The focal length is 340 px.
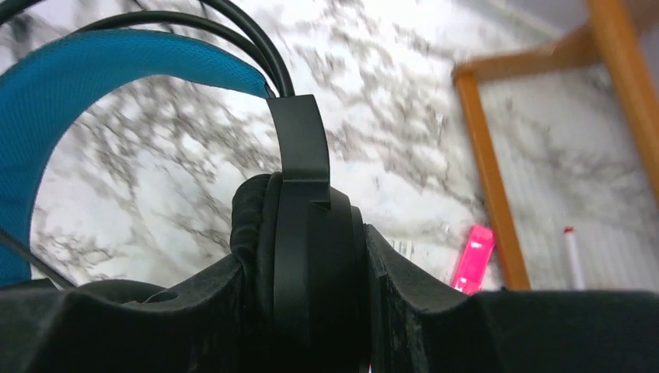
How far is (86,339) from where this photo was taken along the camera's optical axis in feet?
0.120

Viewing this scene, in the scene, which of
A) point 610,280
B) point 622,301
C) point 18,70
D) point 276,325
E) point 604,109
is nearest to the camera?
point 622,301

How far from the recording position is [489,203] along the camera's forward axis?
335 millimetres

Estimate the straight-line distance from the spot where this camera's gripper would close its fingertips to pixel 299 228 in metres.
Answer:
0.036

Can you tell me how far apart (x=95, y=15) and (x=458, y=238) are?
0.522 metres

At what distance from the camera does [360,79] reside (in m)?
0.394

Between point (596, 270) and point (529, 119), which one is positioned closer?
point (596, 270)

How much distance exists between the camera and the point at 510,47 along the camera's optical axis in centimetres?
39.7

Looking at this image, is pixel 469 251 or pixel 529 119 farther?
pixel 529 119

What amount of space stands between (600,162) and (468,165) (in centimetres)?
14.1

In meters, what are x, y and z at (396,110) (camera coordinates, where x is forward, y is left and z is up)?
(0.384, -0.074, 0.089)

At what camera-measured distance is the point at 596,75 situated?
0.380 metres

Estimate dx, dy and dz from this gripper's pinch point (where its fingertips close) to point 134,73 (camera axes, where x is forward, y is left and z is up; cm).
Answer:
(1.1, 8.9, 7.4)

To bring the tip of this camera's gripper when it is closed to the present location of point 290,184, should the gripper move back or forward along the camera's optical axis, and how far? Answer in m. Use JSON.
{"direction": "back", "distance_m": 0.020}

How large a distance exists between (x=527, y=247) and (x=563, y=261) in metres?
0.037

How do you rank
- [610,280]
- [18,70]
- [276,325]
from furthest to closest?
1. [610,280]
2. [18,70]
3. [276,325]

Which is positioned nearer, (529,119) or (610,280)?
(610,280)

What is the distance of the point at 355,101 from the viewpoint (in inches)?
15.27

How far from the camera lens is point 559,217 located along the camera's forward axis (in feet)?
1.141

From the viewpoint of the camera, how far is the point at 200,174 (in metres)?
0.376

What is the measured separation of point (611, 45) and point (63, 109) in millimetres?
326

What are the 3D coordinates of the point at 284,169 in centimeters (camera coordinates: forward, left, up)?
(13.2, 1.8, 0.7)

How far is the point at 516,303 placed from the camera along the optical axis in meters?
0.032

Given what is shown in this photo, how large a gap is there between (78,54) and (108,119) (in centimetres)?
29.0

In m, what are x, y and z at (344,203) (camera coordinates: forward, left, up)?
(0.128, -0.005, -0.006)

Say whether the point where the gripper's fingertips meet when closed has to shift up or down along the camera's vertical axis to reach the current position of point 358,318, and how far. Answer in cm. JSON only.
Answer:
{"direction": "down", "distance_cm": 2.2}

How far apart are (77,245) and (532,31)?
57.9 centimetres
